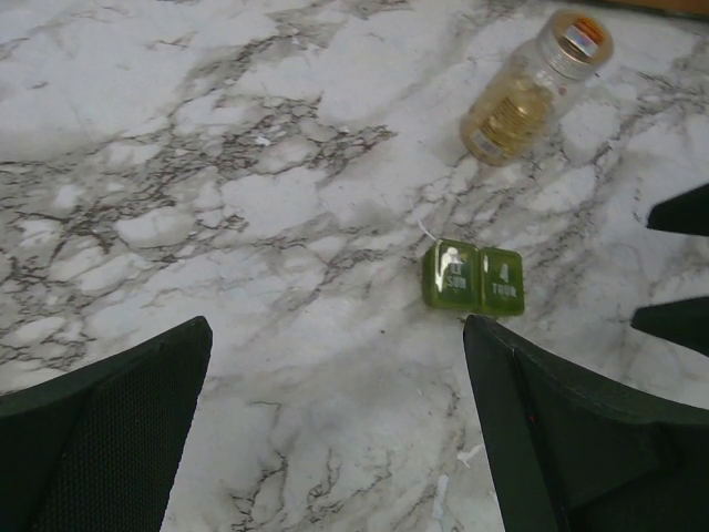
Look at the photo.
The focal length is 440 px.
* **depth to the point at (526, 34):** 36.4 cm
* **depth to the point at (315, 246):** 25.7 cm
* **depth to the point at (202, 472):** 20.7 cm
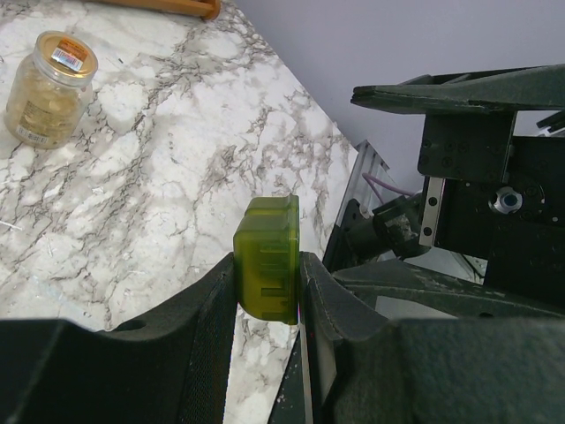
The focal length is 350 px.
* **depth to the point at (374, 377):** 3.9 cm
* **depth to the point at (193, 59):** 49.8 cm
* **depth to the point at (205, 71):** 50.4 cm
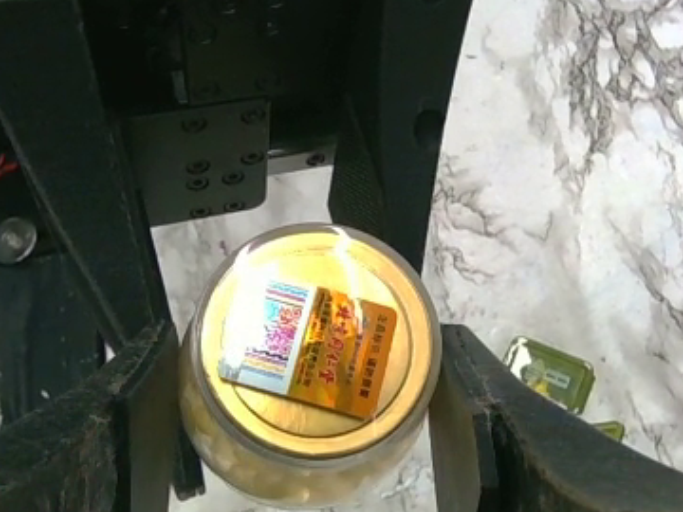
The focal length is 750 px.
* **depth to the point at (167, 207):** 21.0 cm
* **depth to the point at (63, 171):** 14.9 cm
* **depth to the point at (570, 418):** 9.5 cm
